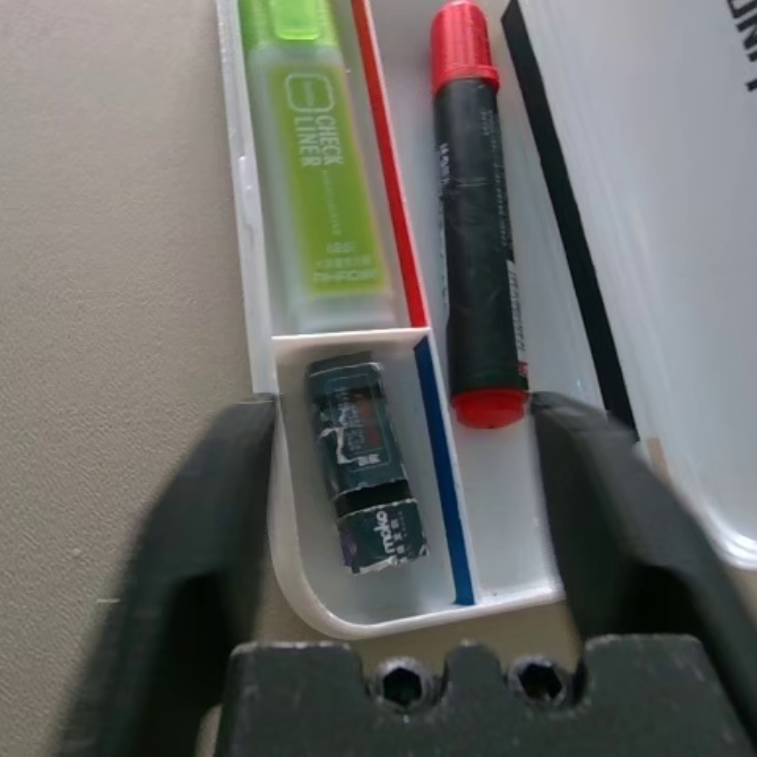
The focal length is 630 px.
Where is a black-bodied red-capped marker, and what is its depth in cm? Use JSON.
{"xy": [488, 385], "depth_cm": 14.4}
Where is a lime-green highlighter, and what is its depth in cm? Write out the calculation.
Pixel: (324, 243)
Endpoints: (260, 174), (360, 153)
Size in pixels = √((360 - 260)² + (174 - 153)²) = 102 px
Real size ≈ 2.6 cm
Depth = focal length × real size / size in pixels = 630 × 2.6 / 102 = 16.1 cm
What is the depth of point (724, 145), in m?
0.134
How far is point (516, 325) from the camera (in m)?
0.150
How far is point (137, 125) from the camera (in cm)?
16.4
